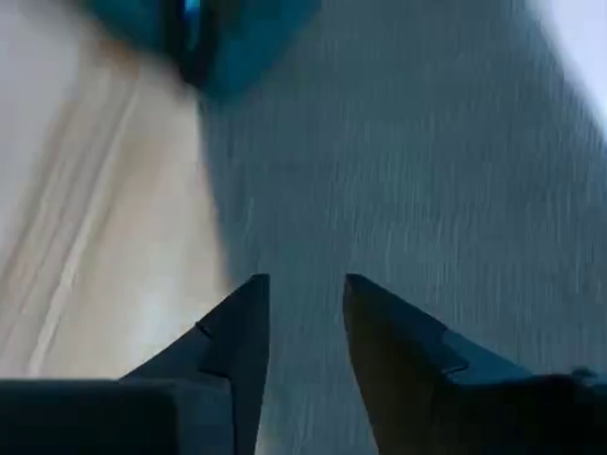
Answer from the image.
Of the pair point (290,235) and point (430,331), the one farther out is point (290,235).
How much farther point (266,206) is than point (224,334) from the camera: 17.3 cm.
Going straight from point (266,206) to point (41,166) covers 14.0 cm.
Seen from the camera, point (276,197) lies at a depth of 24.6 cm.
